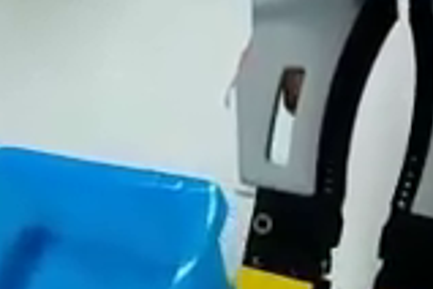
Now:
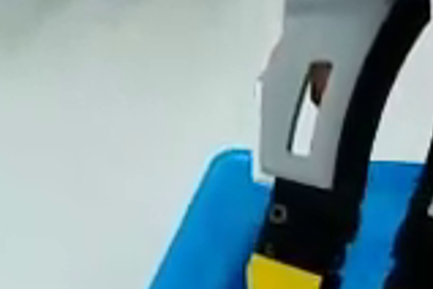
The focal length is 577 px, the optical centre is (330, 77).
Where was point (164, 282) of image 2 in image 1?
out of view
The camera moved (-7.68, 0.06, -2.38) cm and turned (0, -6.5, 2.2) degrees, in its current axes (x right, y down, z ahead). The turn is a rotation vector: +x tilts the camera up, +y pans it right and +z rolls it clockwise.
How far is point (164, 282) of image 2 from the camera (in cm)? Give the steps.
Match in image 1: out of view, so can't triangulate
Depth ≈ 21.0 cm
